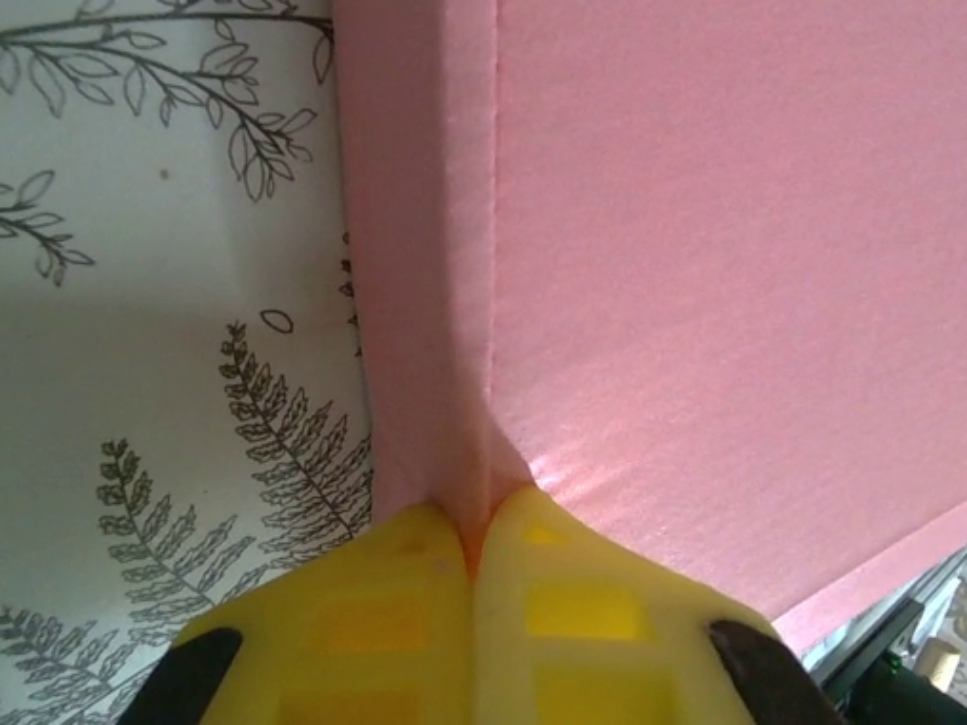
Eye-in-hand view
In the left-right direction, the paper box near (705, 155) is displaced from the claw by 1 in to the right.
